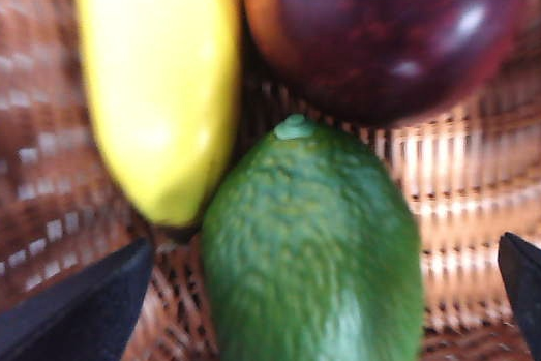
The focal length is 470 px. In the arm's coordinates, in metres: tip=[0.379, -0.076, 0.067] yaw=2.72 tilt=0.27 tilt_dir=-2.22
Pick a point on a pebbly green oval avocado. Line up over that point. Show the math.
Pebbly green oval avocado: pixel (311, 253)
Going straight down, the gripper lands at: (331, 248)
Error right in the image ~ -0.006 m
Error up in the image ~ 0.005 m
Image right, in the arm's axes = (cos(yaw), sin(yaw)) = (cos(2.72), sin(2.72)) = (-0.912, 0.409)
Image up, in the arm's axes = (-sin(yaw), cos(yaw)) = (-0.409, -0.912)
Move = error right * image right + error up * image up = -0.006 * (-0.912, 0.409) + 0.005 * (-0.409, -0.912) = (0.003, -0.007) m
Target = tip + move = (0.379, -0.076) + (0.003, -0.007) = (0.382, -0.083) m
Distance to move = sqrt(0.003**2 + (-0.007)**2) = 0.008 m
Lined up before the move (within 0.02 m)? 0.008 < 0.02, so yes
